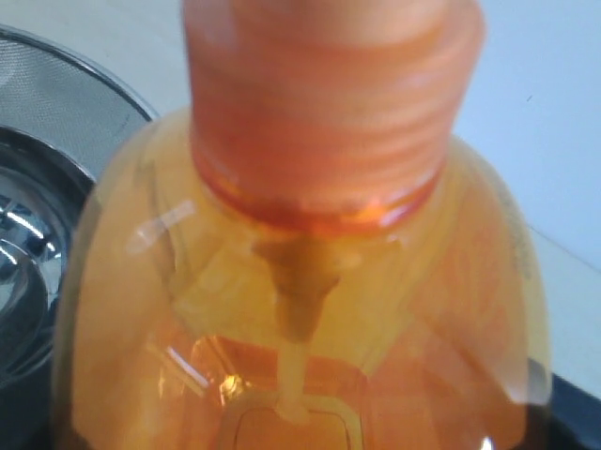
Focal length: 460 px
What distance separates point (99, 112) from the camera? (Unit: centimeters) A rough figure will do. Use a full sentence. Point (99, 112) sits 23cm from the camera.
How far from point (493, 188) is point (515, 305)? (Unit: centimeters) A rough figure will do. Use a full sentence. The straight-line distance between point (515, 305) and point (493, 188) is 11cm.
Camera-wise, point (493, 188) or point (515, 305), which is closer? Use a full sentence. Of the two, point (493, 188) and point (515, 305), the one nearest the camera is point (515, 305).
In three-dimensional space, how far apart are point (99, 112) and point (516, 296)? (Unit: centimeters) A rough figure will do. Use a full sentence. Measured point to point, point (99, 112) and point (516, 296) are 32cm apart.
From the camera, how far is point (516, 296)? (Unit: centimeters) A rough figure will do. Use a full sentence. Point (516, 296) lies at roughly 36cm from the camera.
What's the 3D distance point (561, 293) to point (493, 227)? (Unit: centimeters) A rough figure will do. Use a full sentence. From point (561, 293) to point (493, 227) it is 7cm.
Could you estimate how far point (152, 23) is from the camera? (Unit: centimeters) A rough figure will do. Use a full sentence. Along the camera's viewing axis, point (152, 23) is 38cm out.
